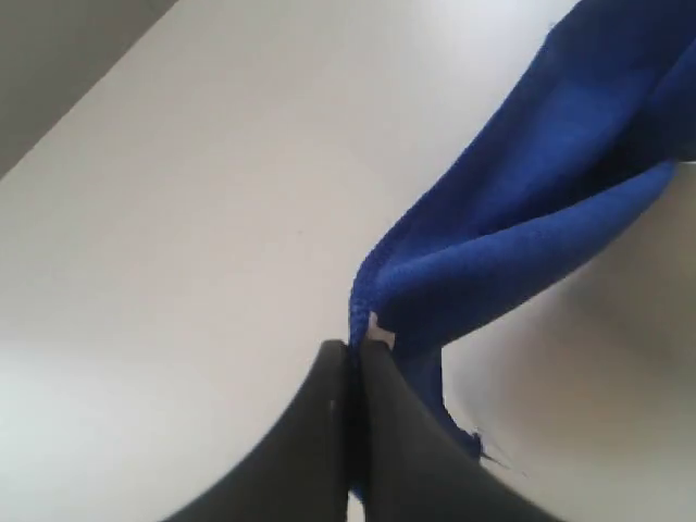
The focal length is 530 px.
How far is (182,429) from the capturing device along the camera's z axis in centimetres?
46.4

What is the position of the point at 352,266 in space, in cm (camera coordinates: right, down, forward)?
(0.6, 2.7, 47.2)

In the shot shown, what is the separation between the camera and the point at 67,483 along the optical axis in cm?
47.7

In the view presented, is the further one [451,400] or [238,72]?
[238,72]

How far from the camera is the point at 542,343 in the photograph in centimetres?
40.2

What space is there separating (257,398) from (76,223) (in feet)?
0.975

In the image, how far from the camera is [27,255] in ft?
1.941

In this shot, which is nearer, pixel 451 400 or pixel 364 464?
pixel 364 464

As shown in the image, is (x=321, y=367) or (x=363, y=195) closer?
(x=321, y=367)

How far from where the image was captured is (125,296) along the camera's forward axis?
53.4 cm

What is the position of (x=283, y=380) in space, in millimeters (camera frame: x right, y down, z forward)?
(-53, 121, 453)

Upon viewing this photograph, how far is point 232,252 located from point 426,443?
1.496 feet

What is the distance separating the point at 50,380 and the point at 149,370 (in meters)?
0.110

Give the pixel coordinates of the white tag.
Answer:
(377, 330)

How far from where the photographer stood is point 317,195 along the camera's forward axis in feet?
1.676

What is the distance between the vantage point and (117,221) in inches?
22.52

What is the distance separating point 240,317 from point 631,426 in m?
0.318

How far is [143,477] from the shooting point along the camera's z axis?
1.504 feet
